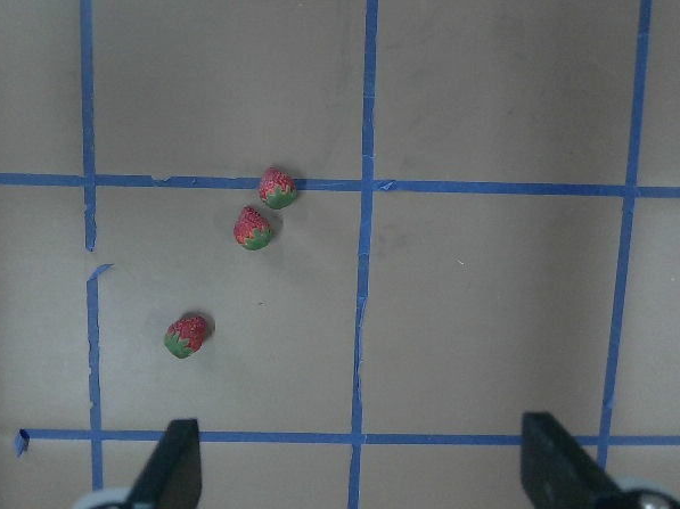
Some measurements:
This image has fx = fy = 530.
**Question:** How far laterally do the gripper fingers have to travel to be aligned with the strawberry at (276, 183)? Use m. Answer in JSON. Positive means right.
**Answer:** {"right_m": -0.049}

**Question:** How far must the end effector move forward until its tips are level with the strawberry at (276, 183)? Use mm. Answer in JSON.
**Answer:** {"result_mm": 284}

